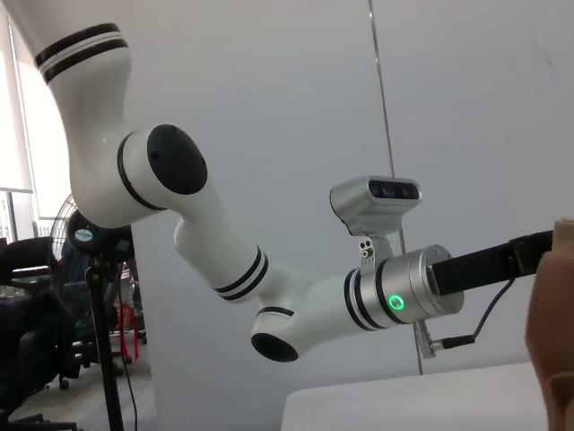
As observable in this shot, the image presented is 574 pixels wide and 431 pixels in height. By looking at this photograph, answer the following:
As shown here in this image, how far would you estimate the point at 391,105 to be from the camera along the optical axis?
2.614 feet

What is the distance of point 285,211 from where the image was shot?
812 millimetres

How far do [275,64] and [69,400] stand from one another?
8.223 ft

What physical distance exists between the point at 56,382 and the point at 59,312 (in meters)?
0.735

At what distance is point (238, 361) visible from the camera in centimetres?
81.6

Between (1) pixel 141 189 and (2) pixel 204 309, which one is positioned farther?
(2) pixel 204 309

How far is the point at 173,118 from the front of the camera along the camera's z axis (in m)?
0.823

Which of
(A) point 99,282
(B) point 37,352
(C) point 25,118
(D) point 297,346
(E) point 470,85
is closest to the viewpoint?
(D) point 297,346

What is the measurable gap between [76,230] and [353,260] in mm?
915

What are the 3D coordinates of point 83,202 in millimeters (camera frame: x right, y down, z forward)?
(-159, -11, 416)

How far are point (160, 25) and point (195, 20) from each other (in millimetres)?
53

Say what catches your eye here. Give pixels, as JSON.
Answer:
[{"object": "bag", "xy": [555, 324]}]

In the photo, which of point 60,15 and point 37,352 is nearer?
point 60,15

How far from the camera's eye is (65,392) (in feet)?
9.523

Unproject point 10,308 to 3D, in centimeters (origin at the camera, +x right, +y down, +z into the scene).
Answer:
(-121.3, 39.3, 235.3)

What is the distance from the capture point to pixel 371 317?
478mm

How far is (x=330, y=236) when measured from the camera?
806 mm

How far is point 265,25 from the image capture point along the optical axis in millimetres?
808
